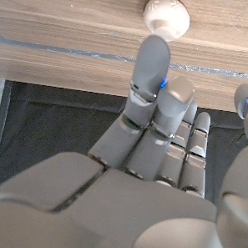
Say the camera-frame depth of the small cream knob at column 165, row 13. 7.7 inches.
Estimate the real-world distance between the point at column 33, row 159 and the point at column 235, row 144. 24.1 inches.
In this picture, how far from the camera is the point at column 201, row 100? 18.9 inches.
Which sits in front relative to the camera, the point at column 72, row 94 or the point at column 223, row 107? The point at column 223, row 107.
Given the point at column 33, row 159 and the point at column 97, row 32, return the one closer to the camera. The point at column 97, row 32.
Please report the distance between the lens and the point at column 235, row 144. 19.9 inches.
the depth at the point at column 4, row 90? 28.3 inches.
